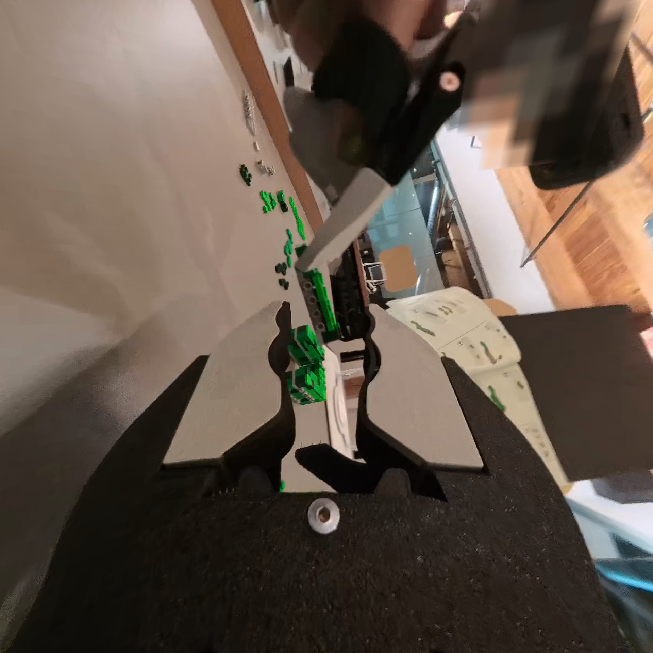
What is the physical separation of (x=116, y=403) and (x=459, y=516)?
4.72 inches

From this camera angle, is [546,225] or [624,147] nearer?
[624,147]

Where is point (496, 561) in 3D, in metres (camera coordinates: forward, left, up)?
(0.044, -0.027, -0.038)

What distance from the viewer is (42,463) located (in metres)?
0.08

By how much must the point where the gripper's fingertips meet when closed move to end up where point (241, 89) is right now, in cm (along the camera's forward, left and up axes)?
(18.2, 10.1, 27.2)

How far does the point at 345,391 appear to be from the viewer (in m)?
0.68

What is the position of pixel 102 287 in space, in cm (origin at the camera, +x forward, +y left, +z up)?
(10.9, 8.9, 1.6)

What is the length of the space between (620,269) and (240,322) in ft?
13.69

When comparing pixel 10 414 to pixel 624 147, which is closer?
pixel 10 414

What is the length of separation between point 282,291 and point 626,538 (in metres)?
3.60

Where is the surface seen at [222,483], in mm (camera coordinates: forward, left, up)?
(63, 24, -36)

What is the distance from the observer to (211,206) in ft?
0.67

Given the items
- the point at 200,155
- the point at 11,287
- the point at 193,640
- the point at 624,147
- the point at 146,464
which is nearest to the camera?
the point at 193,640

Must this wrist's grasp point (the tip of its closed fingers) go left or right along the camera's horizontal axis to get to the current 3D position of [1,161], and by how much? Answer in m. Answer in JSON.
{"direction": "left", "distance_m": 0.101}

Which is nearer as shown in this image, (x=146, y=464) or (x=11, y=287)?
(x=146, y=464)

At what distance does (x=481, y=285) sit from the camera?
4075mm

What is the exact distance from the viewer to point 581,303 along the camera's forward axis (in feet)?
11.14

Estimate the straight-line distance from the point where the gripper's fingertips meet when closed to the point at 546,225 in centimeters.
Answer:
502.9

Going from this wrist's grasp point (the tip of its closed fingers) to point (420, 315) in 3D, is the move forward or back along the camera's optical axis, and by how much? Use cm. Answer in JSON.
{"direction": "forward", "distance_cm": 33.7}

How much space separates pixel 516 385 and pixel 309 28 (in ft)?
1.78

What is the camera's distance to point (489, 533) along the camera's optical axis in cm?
4.8

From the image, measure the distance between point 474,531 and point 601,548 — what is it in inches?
168.88

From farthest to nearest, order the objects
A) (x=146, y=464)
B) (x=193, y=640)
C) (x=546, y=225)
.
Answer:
(x=546, y=225) > (x=146, y=464) > (x=193, y=640)

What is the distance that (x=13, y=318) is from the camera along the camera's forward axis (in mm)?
81

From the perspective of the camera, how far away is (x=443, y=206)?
4809 millimetres

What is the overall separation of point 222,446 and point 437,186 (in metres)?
5.91

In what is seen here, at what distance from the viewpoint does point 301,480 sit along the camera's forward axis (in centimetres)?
27.9
